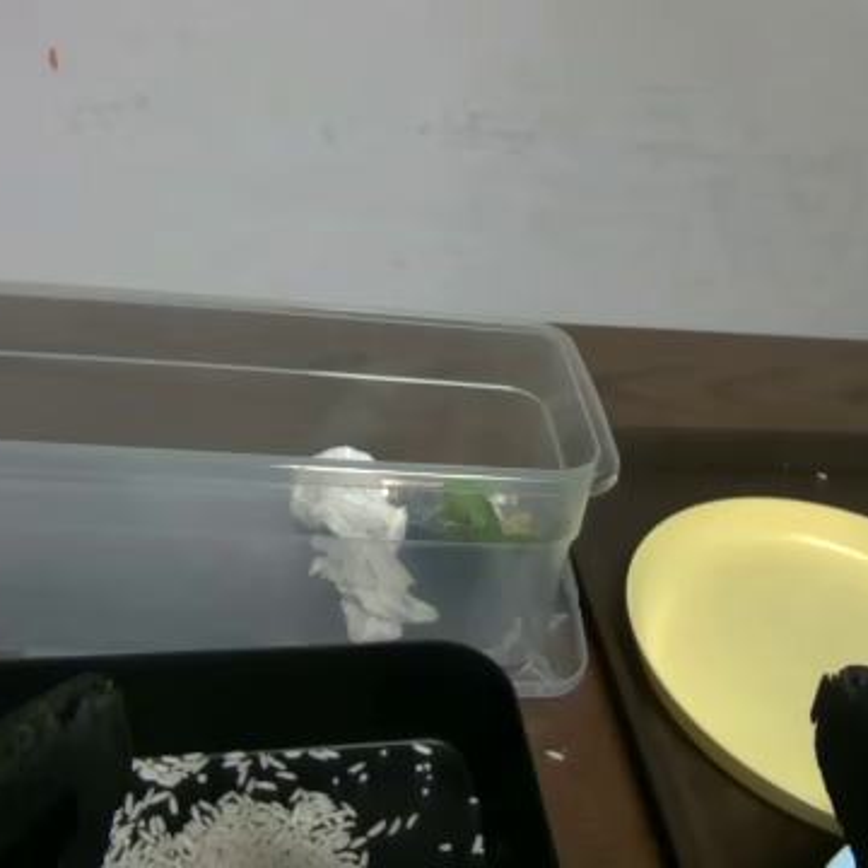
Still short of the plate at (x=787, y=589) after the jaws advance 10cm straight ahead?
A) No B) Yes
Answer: B)
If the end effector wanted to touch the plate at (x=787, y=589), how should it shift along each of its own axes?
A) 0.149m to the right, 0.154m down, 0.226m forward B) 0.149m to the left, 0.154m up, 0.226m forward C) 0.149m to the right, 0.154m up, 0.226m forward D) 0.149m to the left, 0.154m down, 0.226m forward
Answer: A)
